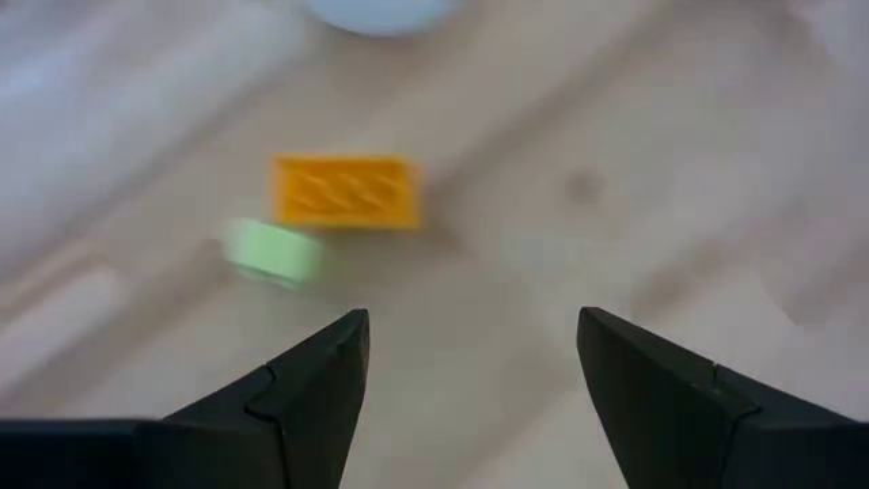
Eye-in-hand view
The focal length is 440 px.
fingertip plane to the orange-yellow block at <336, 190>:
10 cm
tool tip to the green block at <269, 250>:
12 cm
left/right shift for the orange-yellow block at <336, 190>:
6 cm to the left
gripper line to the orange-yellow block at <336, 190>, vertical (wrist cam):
1 cm up
